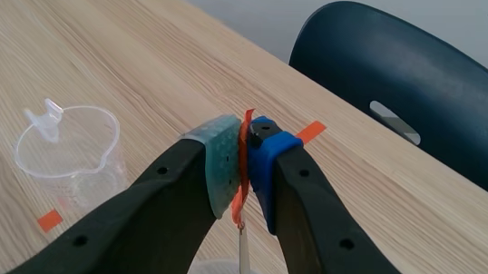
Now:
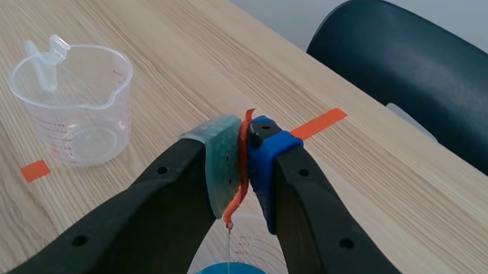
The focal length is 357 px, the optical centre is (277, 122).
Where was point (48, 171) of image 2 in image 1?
[61, 219]
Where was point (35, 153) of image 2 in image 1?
[48, 204]
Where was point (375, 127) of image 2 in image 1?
[353, 136]
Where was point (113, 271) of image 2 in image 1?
on the gripper
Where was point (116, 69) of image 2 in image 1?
[106, 123]
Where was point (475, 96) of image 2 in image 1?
[450, 93]
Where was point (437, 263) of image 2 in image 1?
[408, 266]
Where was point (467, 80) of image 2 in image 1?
[441, 77]
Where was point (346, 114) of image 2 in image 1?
[325, 127]
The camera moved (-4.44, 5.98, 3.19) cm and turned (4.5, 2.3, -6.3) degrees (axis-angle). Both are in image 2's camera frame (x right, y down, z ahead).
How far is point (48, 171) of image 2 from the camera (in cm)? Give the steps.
Match in image 1: (61, 219)
Lens distortion: small
Without the rotation = (61, 219) rotated by (-4.5, -2.3, 6.3) degrees = (24, 226)
Parallax in y = 226 - 171 = 55 px
Pixels from centre = 226 - 122 = 104 px
Depth = (focal length × move down - pixels from centre × move ahead) / parallax = (357 × 5.98 - 104 × 3.19) / 55 = (2134.86 - 331.76) / 55 = 1803.1 / 55 = 32.8 cm
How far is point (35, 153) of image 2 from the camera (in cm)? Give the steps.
Match in image 1: (48, 204)
Lens distortion: too large to triangulate
Estimated depth ≈ 33.5 cm
